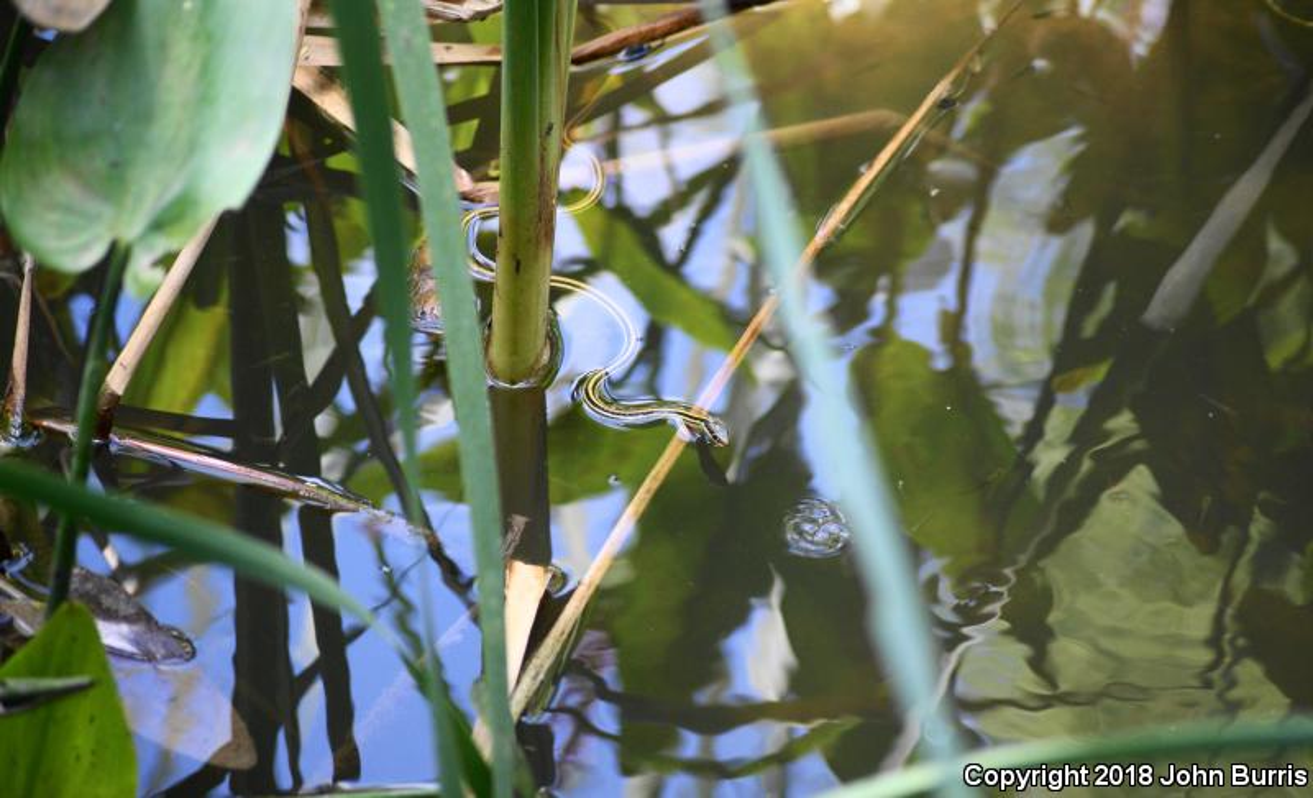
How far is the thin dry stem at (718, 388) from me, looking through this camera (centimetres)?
64.8 cm

